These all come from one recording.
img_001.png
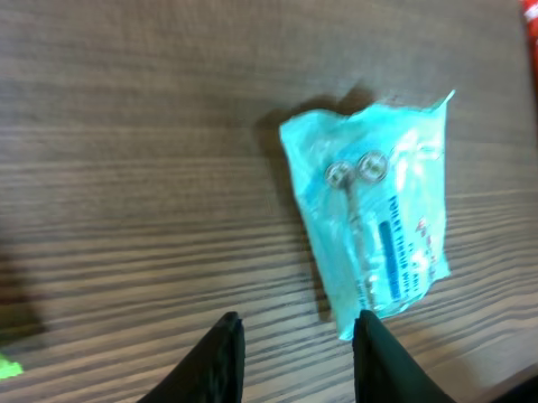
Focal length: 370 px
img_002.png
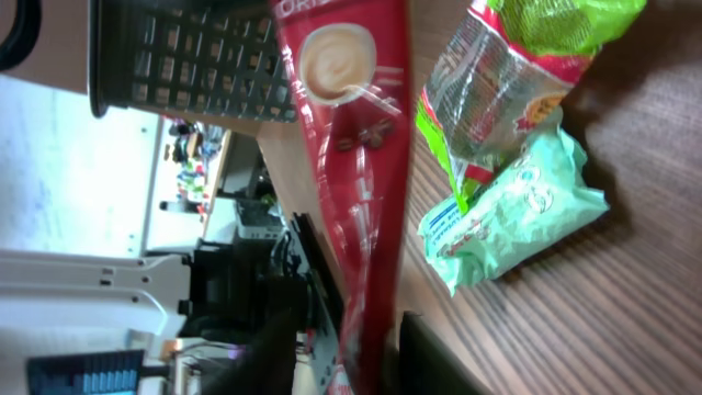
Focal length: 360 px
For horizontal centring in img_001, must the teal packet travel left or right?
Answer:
left
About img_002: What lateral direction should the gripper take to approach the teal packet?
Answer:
right
